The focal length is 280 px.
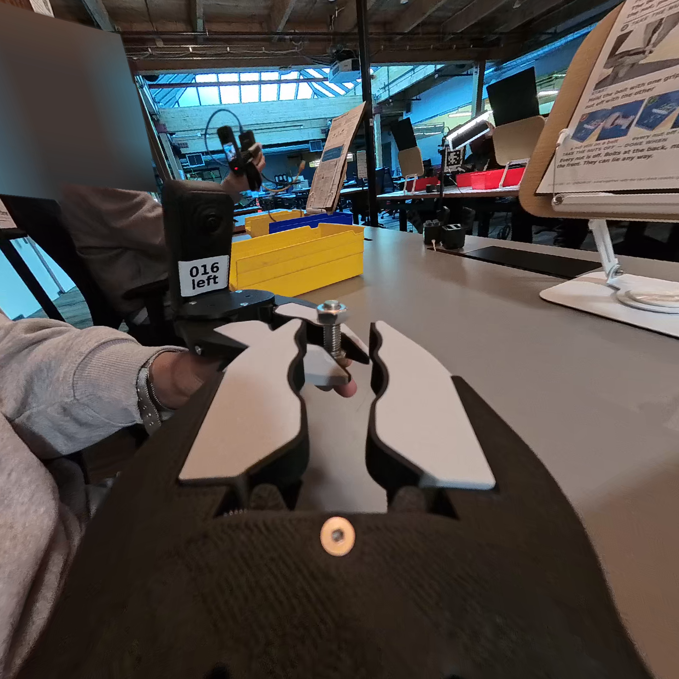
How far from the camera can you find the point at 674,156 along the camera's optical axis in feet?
0.906

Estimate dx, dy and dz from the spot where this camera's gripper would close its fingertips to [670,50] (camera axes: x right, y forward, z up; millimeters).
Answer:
(334, 142, 285)

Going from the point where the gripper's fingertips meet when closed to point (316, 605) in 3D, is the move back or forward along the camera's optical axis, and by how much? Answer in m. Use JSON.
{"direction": "back", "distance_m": 0.103}

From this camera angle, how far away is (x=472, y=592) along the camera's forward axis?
0.044 m

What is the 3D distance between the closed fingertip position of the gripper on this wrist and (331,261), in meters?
0.483

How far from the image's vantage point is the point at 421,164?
2.549 metres

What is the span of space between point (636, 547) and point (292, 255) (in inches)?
21.39

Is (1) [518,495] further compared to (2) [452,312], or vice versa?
(2) [452,312]

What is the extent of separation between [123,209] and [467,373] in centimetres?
101.5

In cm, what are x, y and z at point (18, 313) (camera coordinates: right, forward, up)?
(-372.8, 330.9, 29.8)

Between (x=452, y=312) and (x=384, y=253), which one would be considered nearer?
(x=452, y=312)

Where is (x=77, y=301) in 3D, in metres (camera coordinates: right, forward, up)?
(-3.335, 3.628, 0.480)

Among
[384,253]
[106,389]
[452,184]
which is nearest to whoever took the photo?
[106,389]

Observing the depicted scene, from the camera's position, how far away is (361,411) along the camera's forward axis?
28.0 centimetres

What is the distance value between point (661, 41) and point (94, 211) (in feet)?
3.733

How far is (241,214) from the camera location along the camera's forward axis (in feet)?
11.471

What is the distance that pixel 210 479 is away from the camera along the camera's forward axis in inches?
2.48

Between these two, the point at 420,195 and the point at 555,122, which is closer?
the point at 555,122

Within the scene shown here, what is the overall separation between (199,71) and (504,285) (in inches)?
260.28

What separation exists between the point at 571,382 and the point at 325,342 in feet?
0.861

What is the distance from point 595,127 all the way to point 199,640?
524 mm

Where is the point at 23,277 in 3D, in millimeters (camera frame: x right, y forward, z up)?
(-783, 706, 154)

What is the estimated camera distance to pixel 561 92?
1.237 feet

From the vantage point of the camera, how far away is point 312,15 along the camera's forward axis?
4714 mm

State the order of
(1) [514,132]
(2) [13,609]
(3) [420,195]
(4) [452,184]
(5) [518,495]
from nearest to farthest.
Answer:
(5) [518,495], (2) [13,609], (1) [514,132], (3) [420,195], (4) [452,184]

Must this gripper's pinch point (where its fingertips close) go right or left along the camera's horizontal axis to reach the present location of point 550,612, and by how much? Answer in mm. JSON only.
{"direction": "right", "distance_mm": 32}

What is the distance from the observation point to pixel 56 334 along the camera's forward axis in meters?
0.294
